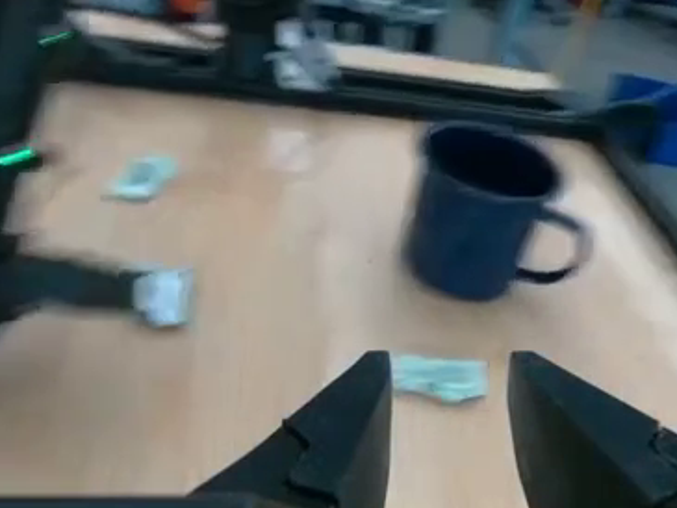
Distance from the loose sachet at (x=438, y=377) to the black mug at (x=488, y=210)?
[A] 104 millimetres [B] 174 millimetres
A
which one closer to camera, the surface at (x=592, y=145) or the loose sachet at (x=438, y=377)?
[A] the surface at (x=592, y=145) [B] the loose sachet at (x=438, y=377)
B
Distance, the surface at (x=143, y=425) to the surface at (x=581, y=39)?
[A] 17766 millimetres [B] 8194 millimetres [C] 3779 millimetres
C
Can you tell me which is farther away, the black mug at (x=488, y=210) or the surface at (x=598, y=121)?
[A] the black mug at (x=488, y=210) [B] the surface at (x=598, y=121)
B
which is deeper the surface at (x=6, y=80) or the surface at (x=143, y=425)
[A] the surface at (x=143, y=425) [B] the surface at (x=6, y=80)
A
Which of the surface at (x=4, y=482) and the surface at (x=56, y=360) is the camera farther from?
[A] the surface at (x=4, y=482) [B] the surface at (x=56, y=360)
B
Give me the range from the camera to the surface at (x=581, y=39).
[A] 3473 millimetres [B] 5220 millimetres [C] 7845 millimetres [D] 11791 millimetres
A
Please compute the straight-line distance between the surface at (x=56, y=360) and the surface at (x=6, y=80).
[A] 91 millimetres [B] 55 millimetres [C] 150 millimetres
C
